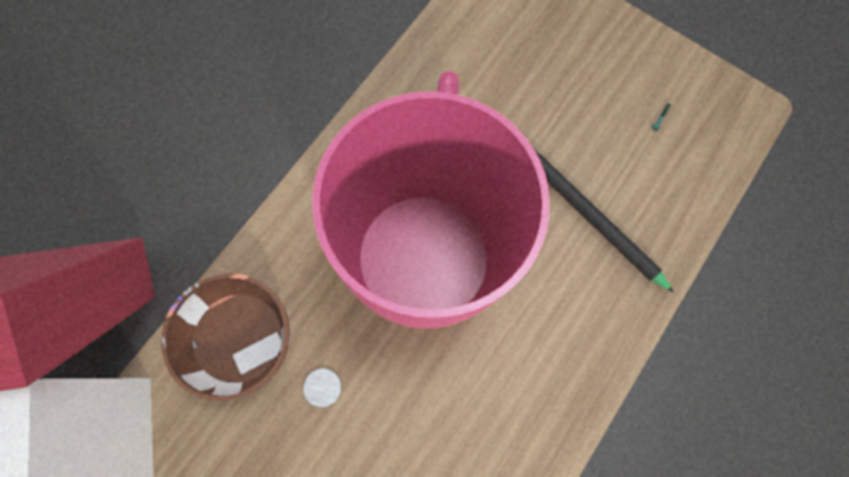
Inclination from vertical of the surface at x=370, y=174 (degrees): 3
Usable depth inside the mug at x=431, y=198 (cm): 11.0
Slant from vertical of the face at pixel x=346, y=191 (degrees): 2
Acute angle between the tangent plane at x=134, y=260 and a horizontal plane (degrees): 90
